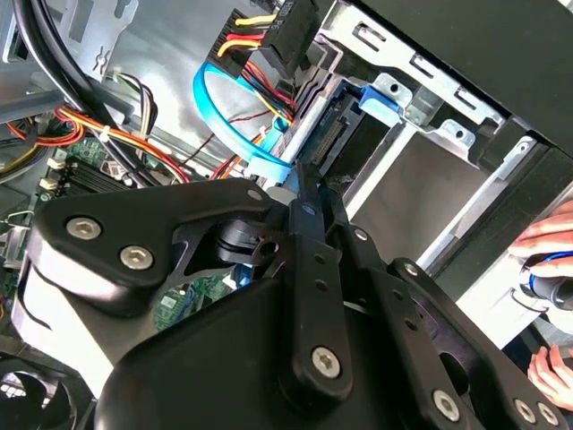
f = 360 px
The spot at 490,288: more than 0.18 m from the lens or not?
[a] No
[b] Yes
b
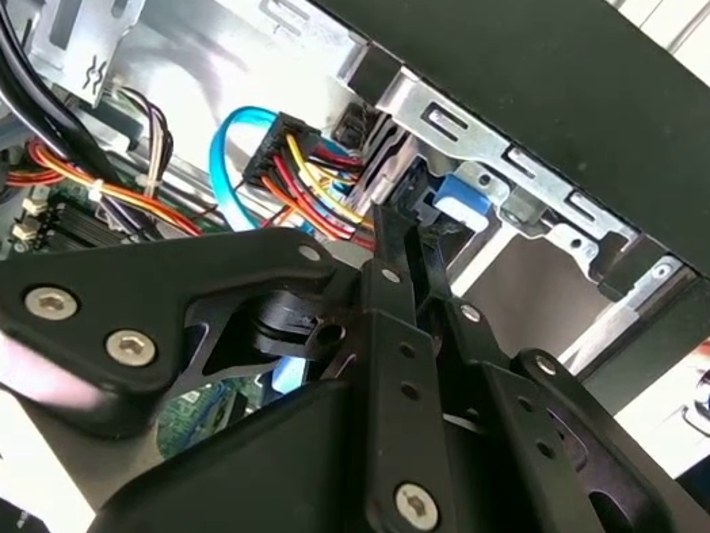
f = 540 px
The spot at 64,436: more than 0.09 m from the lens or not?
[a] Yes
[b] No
b
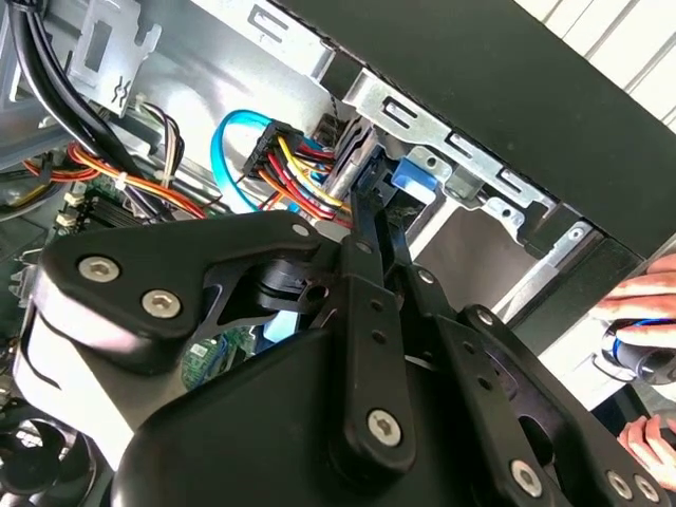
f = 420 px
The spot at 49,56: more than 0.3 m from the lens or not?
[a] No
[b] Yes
a
